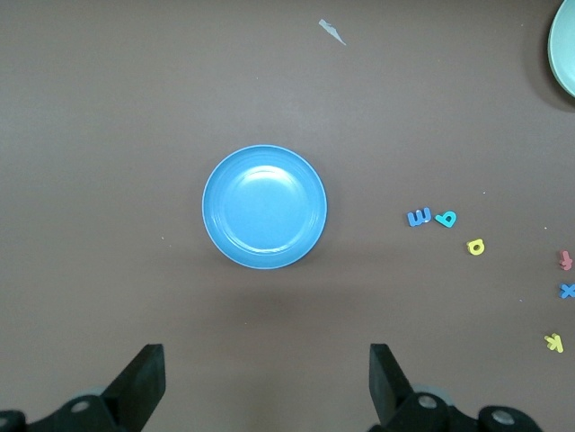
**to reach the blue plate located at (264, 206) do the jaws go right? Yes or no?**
no

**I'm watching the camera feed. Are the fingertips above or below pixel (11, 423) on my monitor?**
above

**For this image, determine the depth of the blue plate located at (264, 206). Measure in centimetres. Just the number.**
56.6

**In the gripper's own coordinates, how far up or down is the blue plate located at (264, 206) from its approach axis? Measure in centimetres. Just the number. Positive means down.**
-4.9

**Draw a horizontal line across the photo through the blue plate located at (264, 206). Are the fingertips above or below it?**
below

